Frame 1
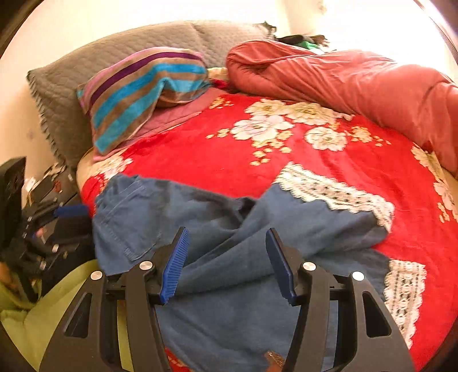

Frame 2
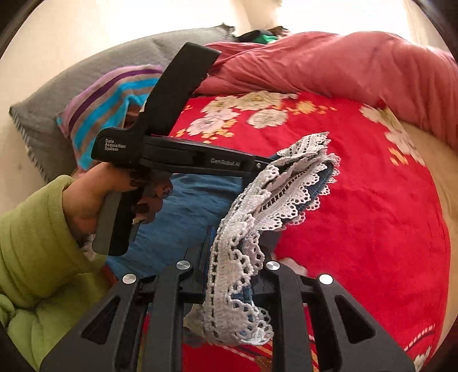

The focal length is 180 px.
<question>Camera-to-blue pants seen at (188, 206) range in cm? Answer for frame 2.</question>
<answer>25.0 centimetres from the camera.</answer>
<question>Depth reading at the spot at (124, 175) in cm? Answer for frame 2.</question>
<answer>11.2 centimetres, roughly.</answer>
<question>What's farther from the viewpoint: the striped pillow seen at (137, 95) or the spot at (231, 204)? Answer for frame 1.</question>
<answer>It's the striped pillow seen at (137, 95).</answer>
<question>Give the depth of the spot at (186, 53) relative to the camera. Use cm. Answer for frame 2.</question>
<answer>About 10.0 centimetres from the camera.</answer>
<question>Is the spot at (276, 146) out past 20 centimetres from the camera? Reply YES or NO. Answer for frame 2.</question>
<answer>YES.</answer>
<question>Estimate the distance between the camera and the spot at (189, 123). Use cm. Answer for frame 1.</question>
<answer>Depth: 56.7 centimetres.</answer>
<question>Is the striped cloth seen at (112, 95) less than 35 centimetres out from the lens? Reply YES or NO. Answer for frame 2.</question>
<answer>NO.</answer>
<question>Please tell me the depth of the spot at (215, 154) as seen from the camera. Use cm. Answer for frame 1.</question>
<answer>I'd say 37.7 centimetres.</answer>
